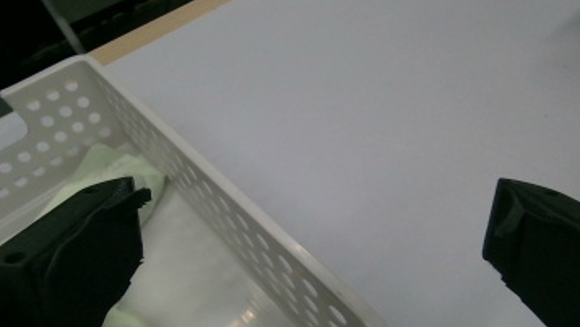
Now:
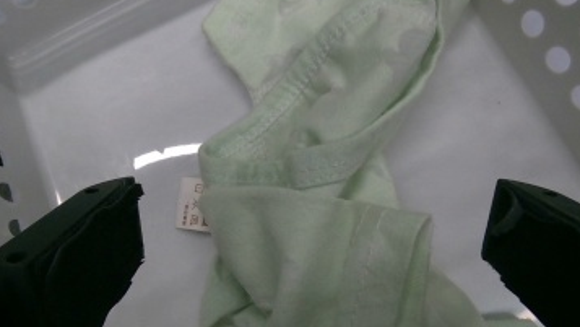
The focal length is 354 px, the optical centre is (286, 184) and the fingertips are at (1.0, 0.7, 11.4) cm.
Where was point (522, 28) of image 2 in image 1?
[200, 193]
